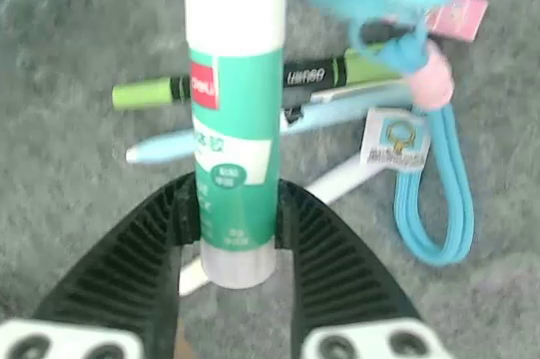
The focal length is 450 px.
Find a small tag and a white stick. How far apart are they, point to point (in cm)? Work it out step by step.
Small tag: pixel (395, 142), depth ≈ 21.5 cm
White stick: pixel (335, 178), depth ≈ 21.8 cm
Gap in the image plane ≈ 3.3 cm
Depth gap = 21.8 − 21.5 = 0.3 cm
Distance = √(gap in the image plane² + depth gap²) = √(3.3² + 0.3²) = 3.3 cm
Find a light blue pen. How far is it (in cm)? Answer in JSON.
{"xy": [168, 146], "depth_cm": 21.0}
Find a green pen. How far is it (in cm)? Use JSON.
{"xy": [146, 94], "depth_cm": 19.9}
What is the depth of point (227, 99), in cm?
10.1
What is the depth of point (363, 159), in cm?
21.6
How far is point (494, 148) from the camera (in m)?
0.22
